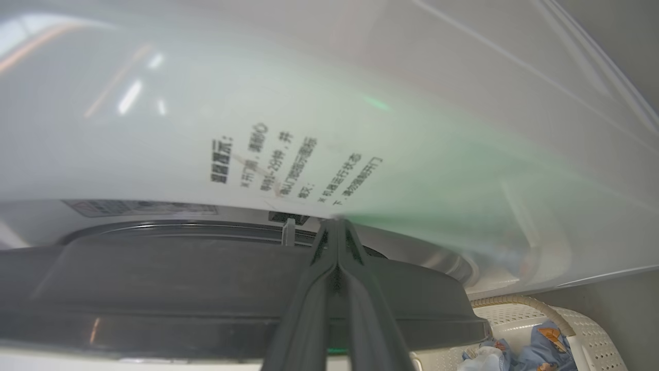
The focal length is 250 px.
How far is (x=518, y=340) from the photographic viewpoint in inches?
15.73

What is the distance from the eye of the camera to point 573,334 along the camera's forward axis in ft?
0.866

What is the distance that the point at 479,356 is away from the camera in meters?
0.441

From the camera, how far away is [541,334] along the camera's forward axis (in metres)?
0.378
